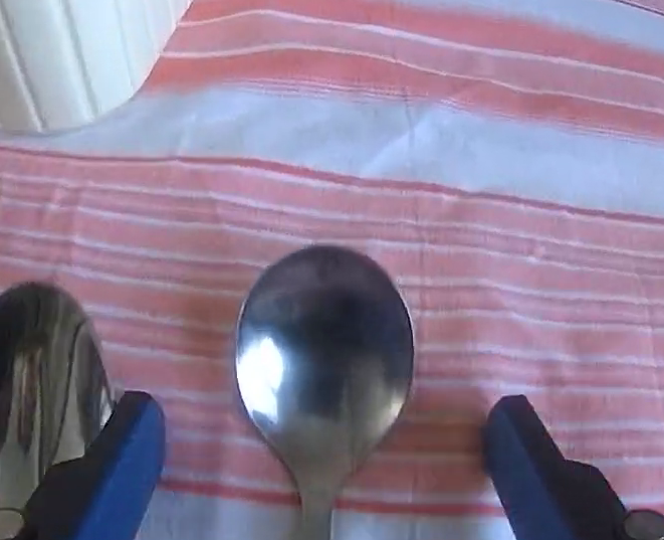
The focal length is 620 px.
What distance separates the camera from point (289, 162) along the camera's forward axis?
0.515 ft

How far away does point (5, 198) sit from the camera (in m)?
0.15

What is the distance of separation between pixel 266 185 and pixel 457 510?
89 millimetres

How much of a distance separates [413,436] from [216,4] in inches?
5.93

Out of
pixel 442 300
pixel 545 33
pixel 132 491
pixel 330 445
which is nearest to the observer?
pixel 132 491

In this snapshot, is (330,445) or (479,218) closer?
(330,445)

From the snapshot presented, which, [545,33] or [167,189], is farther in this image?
[545,33]

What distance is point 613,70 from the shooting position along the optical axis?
0.614 feet

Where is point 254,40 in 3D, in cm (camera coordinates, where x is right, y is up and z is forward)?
(-2.4, 7.1, 18.1)

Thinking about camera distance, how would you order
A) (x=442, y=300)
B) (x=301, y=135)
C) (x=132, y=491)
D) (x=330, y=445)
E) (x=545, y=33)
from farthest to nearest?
1. (x=545, y=33)
2. (x=301, y=135)
3. (x=442, y=300)
4. (x=330, y=445)
5. (x=132, y=491)

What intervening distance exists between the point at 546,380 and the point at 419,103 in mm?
86

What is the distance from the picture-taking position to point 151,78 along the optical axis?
0.560 feet

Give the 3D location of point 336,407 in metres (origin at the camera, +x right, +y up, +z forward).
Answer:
(0.001, -0.025, 0.110)

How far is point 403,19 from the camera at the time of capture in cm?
19.0

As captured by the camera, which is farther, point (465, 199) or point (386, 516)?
point (465, 199)

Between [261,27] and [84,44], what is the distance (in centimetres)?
6.3

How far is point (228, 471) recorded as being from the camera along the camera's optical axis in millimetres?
116

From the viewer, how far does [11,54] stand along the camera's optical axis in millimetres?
133

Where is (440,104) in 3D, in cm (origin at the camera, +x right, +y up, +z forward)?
(3.1, 4.7, 17.1)

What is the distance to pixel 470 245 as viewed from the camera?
147mm

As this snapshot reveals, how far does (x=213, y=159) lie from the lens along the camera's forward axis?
0.16 metres

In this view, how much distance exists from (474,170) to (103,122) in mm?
103

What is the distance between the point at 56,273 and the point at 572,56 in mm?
171
